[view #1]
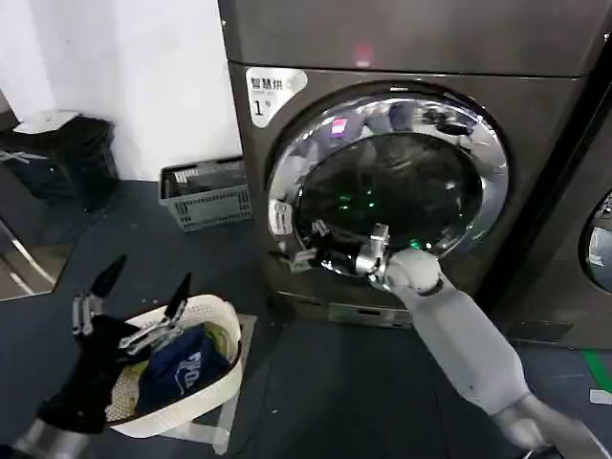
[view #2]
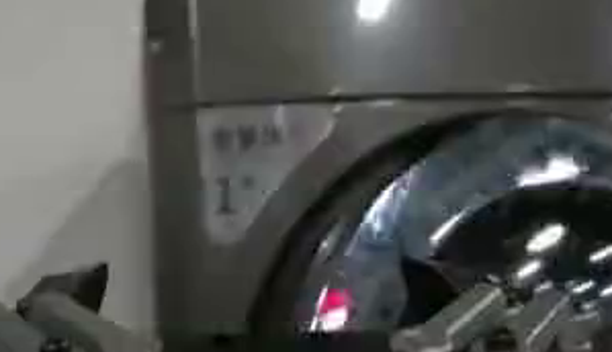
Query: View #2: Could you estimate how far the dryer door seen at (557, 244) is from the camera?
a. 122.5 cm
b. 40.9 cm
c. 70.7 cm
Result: c.
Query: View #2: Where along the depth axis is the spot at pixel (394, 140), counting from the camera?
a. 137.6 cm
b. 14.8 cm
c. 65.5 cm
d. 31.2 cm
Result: c.
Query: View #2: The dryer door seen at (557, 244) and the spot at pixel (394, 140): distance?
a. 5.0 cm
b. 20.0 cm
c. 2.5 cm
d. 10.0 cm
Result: b.
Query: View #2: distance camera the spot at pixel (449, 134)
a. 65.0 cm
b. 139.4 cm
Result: a.
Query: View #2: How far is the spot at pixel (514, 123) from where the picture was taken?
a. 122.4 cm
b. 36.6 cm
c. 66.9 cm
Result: c.
